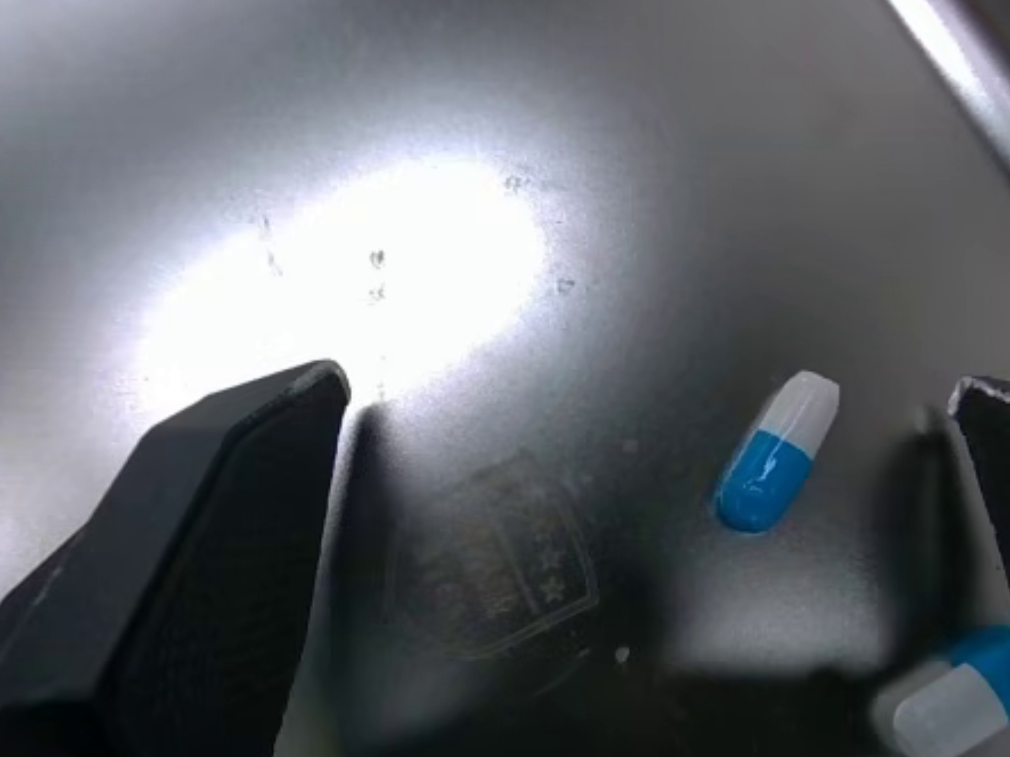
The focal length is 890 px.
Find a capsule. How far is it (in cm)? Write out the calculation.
Position in the image: (771, 468)
Endpoints: (735, 527), (822, 378)
Size in the image = √((822 - 735)² + (527 - 378)²) = 173 px
Physical size ≈ 2.2 cm
Distance = focal length · physical size / size in the image = 890 · 2.2 / 173 = 11.3 cm
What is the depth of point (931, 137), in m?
0.121
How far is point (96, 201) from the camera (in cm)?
11.8
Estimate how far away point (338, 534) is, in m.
0.107
